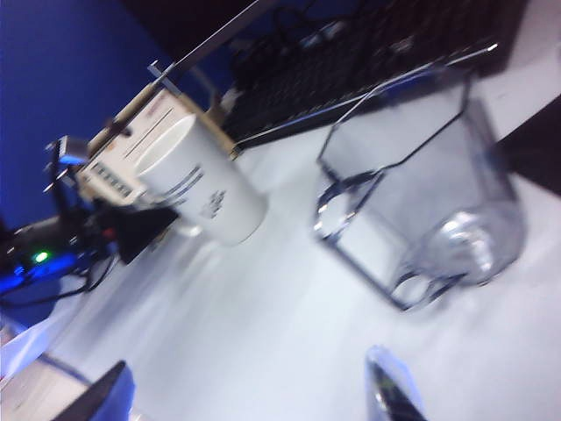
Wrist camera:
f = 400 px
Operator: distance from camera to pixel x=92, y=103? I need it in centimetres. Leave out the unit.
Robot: 73.2
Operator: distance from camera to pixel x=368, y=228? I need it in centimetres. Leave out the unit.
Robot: 31.1
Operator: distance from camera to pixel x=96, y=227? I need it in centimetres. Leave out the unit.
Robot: 38.9
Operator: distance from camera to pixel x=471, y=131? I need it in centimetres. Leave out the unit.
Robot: 16.8
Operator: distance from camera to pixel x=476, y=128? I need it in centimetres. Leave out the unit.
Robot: 17.2
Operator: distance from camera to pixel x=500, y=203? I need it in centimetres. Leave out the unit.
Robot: 20.0
